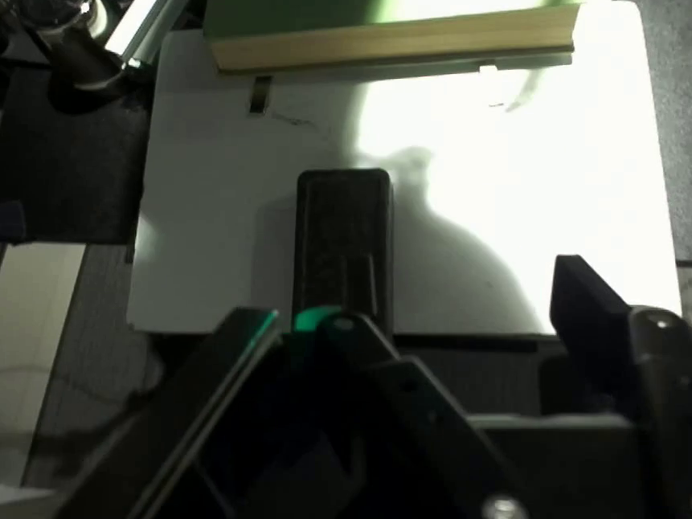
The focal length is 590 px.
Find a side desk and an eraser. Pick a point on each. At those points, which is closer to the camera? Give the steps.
Side desk: at (206, 181), depth ≈ 35.9 cm
Eraser: at (343, 218), depth ≈ 31.0 cm
Comparison: 31.0 < 35.9
Closer: eraser
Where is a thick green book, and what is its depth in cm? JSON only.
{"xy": [399, 41], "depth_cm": 34.2}
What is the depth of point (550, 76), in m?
0.348
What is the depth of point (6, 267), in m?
1.442
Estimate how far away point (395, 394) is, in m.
0.093
